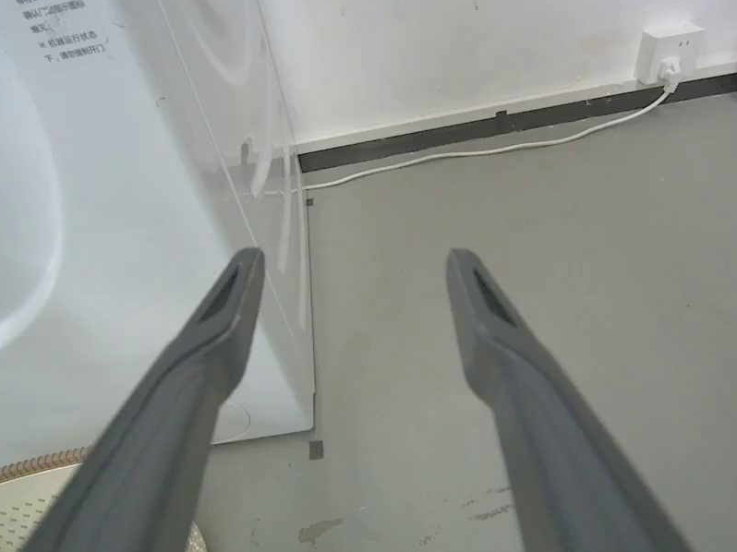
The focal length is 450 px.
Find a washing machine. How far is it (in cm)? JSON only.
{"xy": [44, 35], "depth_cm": 20.6}
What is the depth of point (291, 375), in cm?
42.5
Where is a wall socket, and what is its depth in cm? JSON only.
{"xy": [672, 40], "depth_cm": 75.8}
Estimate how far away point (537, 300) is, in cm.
59.9
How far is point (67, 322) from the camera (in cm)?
33.8
